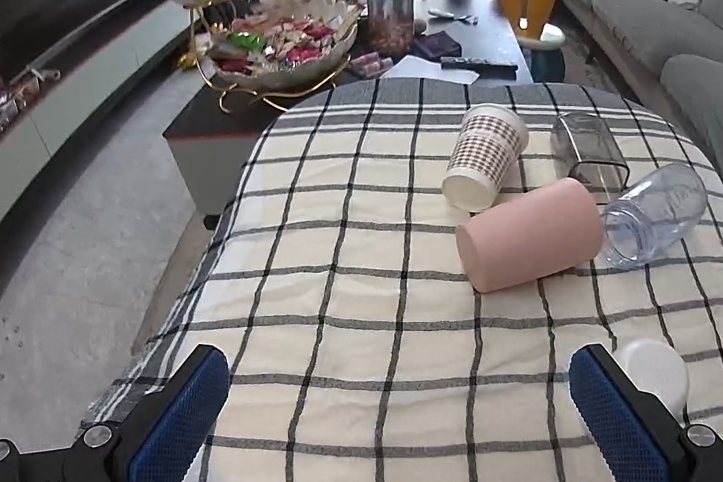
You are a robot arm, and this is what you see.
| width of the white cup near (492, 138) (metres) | 0.055 |
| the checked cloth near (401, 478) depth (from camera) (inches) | 9.5 |
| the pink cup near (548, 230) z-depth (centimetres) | 30.8 |
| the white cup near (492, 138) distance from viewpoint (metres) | 0.387 |
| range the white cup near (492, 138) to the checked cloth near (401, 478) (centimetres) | 30.4 |
